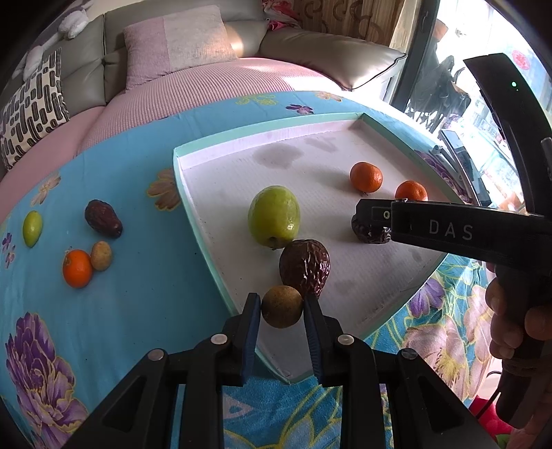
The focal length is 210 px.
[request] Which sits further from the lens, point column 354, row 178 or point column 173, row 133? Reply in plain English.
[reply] Between point column 173, row 133 and point column 354, row 178, the more distant from the lens is point column 173, row 133.
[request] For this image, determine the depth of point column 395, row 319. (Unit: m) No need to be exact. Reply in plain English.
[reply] Measured from the camera, point column 395, row 319 is 0.15 m away.
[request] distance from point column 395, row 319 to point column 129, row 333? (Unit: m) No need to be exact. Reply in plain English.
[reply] Between point column 395, row 319 and point column 129, row 333, the distance is 0.21 m.
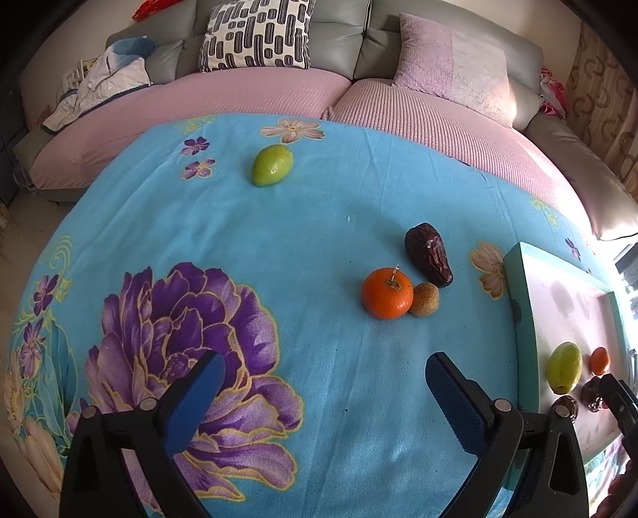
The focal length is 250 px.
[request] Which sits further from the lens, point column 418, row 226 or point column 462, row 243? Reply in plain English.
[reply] Between point column 462, row 243 and point column 418, row 226, the more distant from the lens is point column 462, row 243.
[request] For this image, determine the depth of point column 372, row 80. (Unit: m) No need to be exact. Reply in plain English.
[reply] Measured from the camera, point column 372, row 80 is 0.59 m away.
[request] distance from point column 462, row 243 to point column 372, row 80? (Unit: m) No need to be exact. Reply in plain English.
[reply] Between point column 462, row 243 and point column 372, row 80, the distance is 0.73 m.
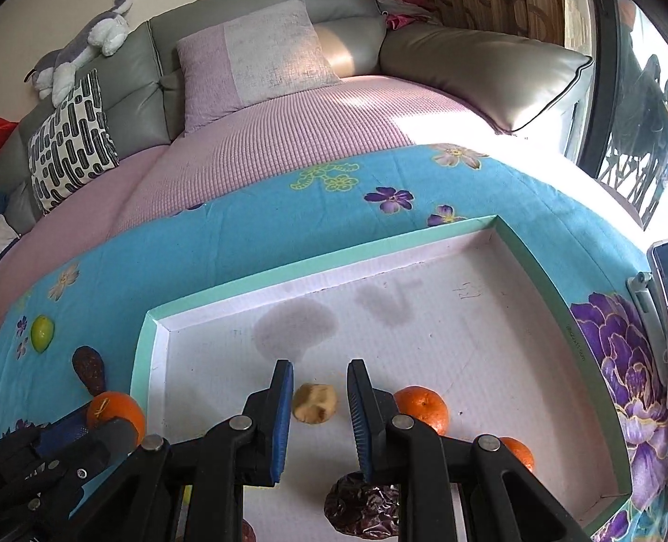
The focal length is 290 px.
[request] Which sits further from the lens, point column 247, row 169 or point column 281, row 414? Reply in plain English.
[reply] Between point column 281, row 414 and point column 247, row 169, the more distant from the lens is point column 247, row 169.
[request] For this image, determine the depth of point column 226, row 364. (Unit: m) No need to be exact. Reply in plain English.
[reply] Measured from the camera, point column 226, row 364 is 0.18 m away.
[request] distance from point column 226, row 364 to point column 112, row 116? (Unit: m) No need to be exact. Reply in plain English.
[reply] Between point column 226, row 364 and point column 112, row 116, the distance is 1.00 m.
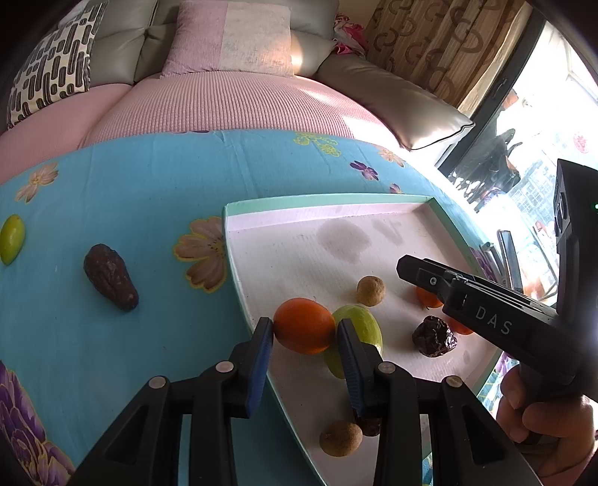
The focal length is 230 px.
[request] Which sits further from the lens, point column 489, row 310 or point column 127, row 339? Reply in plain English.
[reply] Between point column 127, row 339 and point column 489, row 310, the more distant from the lens is point column 127, row 339.
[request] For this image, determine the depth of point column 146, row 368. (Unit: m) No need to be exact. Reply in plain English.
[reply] Measured from the camera, point column 146, row 368 is 0.11 m away.
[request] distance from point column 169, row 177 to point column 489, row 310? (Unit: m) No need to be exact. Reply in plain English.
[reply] Between point column 169, row 177 and point column 489, row 310, the distance is 0.28 m.
